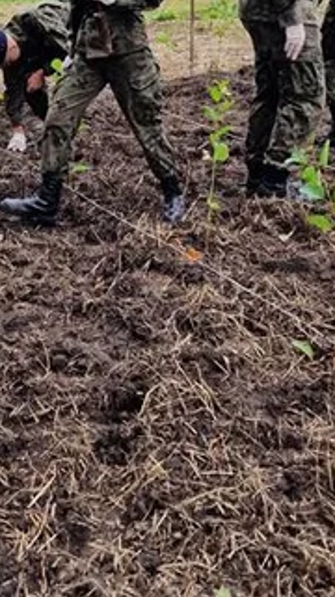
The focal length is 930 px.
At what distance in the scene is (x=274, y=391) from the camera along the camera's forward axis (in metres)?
2.75

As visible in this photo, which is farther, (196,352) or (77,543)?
(196,352)

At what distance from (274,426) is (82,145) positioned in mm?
3327

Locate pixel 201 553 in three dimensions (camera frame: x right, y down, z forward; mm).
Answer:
(77, 560, 2186)

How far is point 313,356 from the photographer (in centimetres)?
294

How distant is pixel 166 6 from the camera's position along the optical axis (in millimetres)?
14629

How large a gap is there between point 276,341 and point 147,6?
1634mm

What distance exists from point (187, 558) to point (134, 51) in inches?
94.3

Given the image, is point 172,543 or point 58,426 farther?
point 58,426

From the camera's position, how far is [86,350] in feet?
9.83

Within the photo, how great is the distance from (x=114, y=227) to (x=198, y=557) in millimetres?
2127

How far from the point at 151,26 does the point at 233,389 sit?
32.0ft

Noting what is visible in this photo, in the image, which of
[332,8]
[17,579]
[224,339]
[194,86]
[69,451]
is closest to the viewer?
[17,579]

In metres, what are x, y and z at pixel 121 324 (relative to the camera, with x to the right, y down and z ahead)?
(-0.15, 0.08, 3.19)

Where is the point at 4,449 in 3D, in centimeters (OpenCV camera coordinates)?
(-44, 40, 259)

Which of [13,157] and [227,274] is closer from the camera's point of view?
[227,274]

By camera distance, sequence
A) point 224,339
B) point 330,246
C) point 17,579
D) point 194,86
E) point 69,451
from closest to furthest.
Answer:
point 17,579 → point 69,451 → point 224,339 → point 330,246 → point 194,86

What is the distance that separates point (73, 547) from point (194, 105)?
4964 millimetres

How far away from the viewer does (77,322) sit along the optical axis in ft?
10.6

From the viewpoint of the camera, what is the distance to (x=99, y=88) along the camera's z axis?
4.06 m

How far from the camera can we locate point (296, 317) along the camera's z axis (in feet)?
10.3

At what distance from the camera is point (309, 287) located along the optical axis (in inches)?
135

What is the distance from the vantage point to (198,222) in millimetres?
4041
